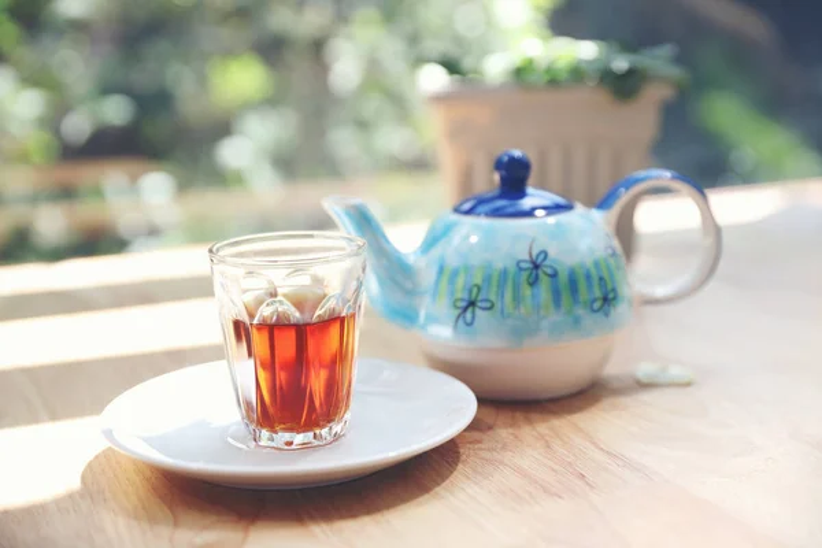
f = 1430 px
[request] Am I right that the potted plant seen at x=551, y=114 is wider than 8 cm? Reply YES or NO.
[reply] YES
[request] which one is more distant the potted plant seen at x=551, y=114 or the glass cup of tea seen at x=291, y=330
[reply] the potted plant
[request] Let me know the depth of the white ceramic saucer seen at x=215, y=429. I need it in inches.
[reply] 25.2 in
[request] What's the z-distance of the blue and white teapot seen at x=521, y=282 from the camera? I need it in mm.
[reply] 678 mm
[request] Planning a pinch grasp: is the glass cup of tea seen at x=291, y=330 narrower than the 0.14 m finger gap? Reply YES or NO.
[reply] YES
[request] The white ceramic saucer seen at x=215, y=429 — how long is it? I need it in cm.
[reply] 16.4 cm
